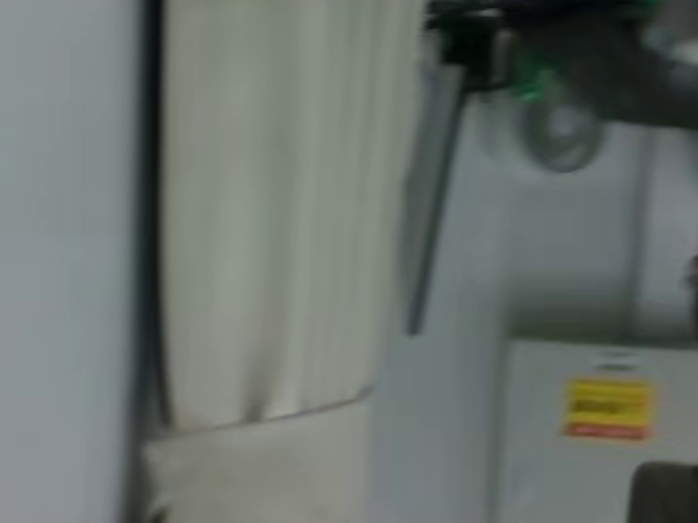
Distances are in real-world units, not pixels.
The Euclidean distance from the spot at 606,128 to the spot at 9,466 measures 7 ft.
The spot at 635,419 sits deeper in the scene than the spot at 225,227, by 7 ft.
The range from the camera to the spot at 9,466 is 2 ft.
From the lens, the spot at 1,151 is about 2 ft away.
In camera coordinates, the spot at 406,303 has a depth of 6 ft.
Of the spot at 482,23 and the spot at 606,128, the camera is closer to the spot at 482,23.
